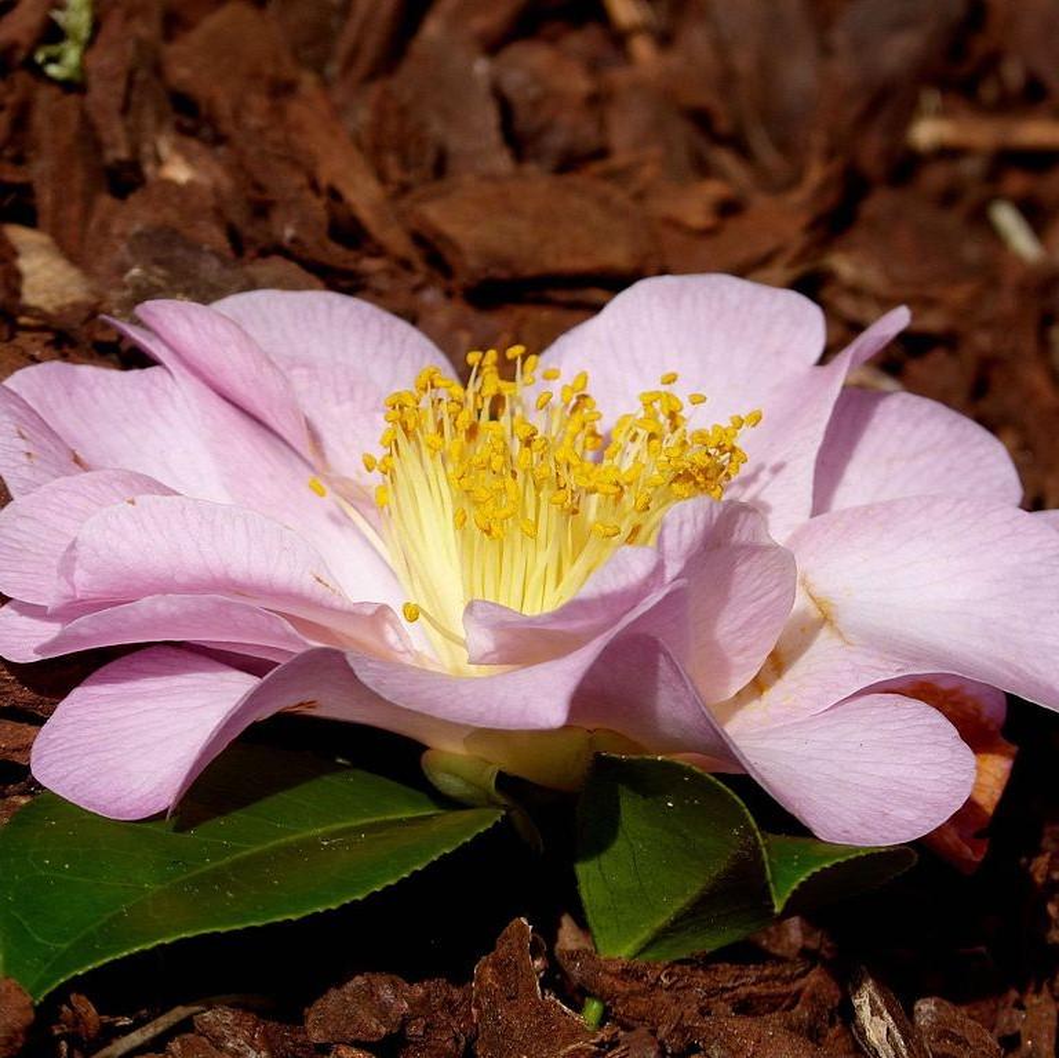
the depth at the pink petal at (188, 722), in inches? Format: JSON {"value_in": 8}
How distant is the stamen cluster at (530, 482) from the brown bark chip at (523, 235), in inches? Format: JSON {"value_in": 3}
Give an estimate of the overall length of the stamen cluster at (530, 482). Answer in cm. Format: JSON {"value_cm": 4}
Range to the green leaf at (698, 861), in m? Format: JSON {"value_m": 0.19}
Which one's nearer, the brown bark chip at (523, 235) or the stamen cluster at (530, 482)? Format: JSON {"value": "stamen cluster"}
